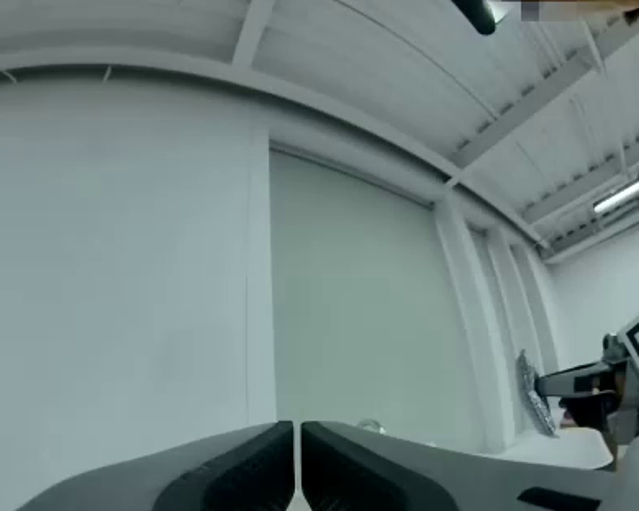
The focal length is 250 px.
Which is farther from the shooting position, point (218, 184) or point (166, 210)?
point (218, 184)

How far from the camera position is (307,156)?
160.6 centimetres

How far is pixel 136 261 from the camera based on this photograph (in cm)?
69.1

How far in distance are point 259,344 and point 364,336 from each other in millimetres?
595

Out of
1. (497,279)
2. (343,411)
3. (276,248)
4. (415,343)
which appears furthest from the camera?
(497,279)

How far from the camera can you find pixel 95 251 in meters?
0.633

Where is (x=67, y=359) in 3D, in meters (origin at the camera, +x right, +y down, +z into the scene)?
(-0.713, 0.266, 0.451)

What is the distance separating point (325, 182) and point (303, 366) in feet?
3.662

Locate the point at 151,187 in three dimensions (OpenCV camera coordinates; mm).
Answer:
(-639, -289, 840)

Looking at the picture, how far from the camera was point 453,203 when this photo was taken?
6.878ft

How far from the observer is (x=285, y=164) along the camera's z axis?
4.858 ft

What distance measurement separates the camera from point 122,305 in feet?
1.985

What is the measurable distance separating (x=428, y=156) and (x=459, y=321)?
1.256 m

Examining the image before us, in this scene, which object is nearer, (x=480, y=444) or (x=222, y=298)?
(x=222, y=298)

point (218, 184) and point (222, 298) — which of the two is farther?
point (218, 184)

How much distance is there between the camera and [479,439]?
4.134 feet

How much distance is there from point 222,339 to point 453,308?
5.256ft

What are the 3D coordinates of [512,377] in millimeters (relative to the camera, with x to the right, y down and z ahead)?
(1689, 959, 1702)

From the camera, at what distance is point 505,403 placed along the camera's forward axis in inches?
52.02

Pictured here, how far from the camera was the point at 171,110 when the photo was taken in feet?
3.552

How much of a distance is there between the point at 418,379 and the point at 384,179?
1.431 m

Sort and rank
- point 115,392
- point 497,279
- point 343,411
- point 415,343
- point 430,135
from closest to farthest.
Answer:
point 115,392, point 343,411, point 415,343, point 430,135, point 497,279

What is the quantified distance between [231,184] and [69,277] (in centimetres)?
71.6
